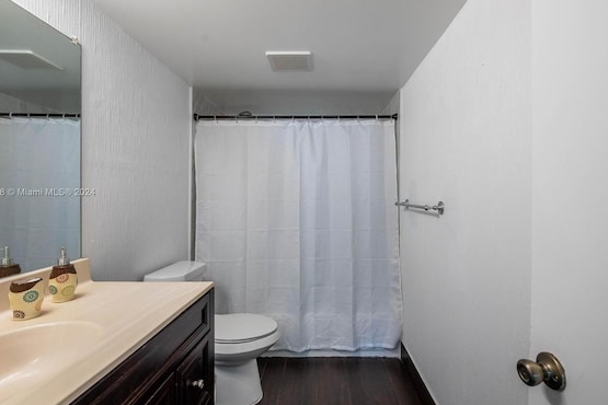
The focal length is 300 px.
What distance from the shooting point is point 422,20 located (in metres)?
1.40

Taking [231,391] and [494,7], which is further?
[231,391]

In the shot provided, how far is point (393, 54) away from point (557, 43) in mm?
1250

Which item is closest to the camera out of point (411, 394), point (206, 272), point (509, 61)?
point (509, 61)

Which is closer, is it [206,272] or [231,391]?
[231,391]

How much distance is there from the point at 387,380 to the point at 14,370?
1957 mm

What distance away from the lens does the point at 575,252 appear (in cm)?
55

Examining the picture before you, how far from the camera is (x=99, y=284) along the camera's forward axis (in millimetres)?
1257

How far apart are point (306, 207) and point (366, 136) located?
724mm

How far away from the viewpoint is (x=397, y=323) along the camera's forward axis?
2.30m

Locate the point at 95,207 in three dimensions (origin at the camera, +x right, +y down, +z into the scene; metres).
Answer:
(-0.92, 0.02, 1.34)

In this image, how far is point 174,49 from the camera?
171cm

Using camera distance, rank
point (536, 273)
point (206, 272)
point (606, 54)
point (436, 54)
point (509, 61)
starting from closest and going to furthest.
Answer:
point (606, 54)
point (536, 273)
point (509, 61)
point (436, 54)
point (206, 272)

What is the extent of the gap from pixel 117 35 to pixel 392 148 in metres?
1.86

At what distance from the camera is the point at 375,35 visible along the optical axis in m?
1.54

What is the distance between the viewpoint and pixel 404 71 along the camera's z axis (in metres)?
1.98

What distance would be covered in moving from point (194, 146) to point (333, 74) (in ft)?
3.85

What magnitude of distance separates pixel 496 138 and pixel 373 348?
1.87 metres

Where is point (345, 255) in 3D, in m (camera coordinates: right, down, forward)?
(0.32, 0.40, 2.32)

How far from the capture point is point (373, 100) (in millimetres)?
2676

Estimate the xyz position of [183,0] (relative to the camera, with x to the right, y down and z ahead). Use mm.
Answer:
(-515, -865, 1273)

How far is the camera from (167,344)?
0.91 m

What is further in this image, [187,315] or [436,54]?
[436,54]
